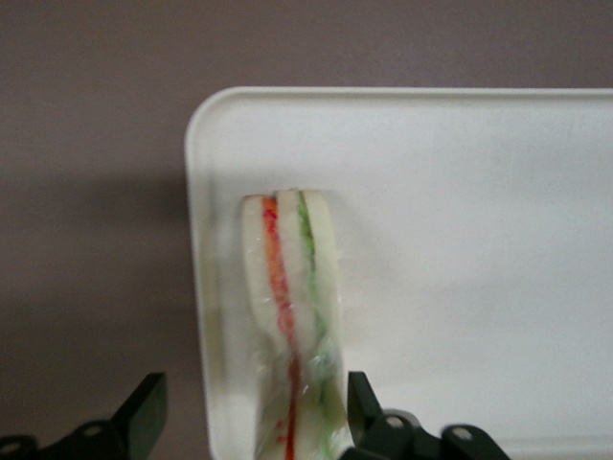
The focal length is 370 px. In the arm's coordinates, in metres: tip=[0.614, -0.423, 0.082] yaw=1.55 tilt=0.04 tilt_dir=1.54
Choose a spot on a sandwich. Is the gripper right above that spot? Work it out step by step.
Sandwich: at (292, 325)
Spot straight below the gripper: (281, 353)
Gap right in the picture: about 0.006 m
Gap up in the picture: about 0.011 m
Picture right, in the arm's axes = (cos(yaw), sin(yaw)) = (cos(1.55), sin(1.55)) = (0.021, 1.000)
Picture up, in the arm's axes = (-sin(yaw), cos(yaw)) = (-1.000, 0.021)
Move = gap right * picture right + gap up * picture up = 0.006 * (0.021, 1.000) + 0.011 * (-1.000, 0.021) = (-0.011, 0.006) m
New position = tip + move = (0.614, -0.423) + (-0.011, 0.006) = (0.603, -0.417) m
Length of the move = sqrt((-0.011)^2 + 0.006^2) = 0.013 m
Lined up (within 0.02 m)? 0.013 < 0.02, so yes
